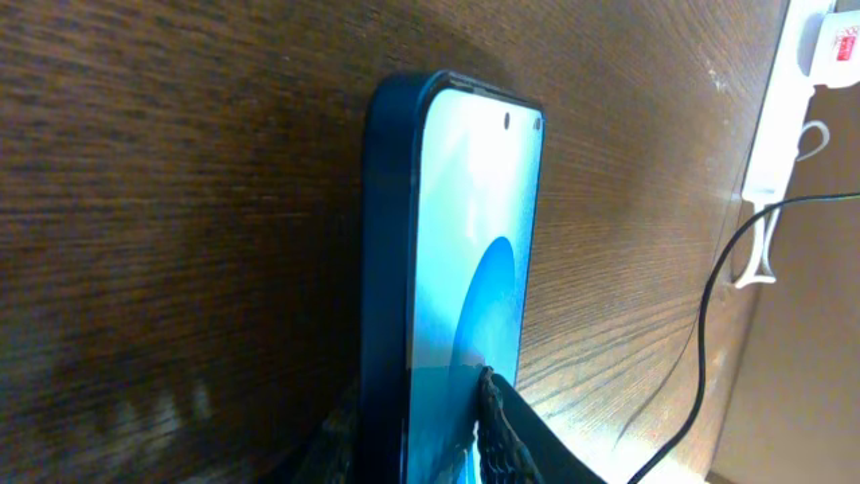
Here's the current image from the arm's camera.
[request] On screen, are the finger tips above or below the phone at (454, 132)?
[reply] Below.
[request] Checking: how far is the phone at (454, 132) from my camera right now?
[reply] Approx. 7.3 cm.
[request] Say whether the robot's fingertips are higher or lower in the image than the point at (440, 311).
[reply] Lower.
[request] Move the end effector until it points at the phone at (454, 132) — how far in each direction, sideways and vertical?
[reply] Right 0.5 cm, up 5.7 cm.
